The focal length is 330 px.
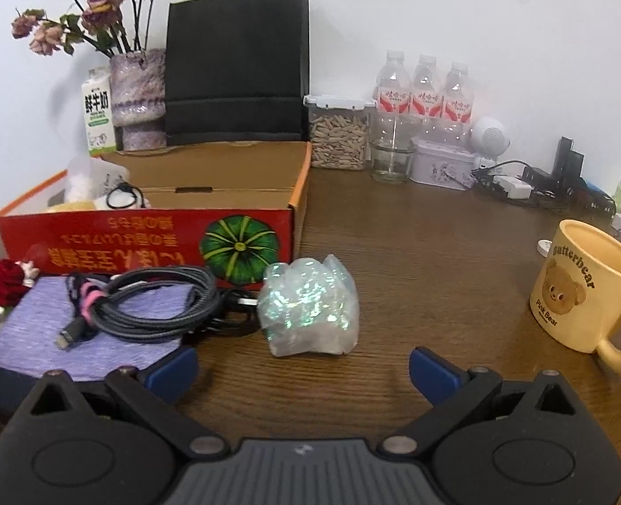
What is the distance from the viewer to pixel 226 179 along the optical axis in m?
0.441

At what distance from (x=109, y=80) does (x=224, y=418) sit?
68.4 centimetres

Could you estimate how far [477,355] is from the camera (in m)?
0.200

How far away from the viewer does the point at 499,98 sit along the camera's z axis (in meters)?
0.538

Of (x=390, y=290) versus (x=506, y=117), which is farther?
(x=506, y=117)

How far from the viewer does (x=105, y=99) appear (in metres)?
0.535

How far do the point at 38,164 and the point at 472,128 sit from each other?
3.779ft

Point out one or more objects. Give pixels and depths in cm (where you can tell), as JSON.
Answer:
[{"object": "yellow bear mug", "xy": [587, 292], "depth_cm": 17.6}, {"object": "purple pouch", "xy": [117, 358]}, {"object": "coiled grey cable", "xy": [150, 306]}]

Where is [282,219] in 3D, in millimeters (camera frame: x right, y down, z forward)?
(-19, -22, 220)

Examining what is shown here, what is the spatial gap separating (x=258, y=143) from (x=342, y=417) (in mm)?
353

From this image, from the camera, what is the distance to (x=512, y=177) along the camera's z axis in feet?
1.778

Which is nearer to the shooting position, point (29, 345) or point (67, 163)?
point (29, 345)

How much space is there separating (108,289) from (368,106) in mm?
465

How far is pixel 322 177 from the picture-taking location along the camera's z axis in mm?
514

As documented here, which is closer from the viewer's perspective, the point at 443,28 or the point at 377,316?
the point at 377,316

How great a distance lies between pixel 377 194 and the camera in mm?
459

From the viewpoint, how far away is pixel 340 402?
0.171 m

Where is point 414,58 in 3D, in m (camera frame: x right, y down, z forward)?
(0.200, -0.374, 0.530)
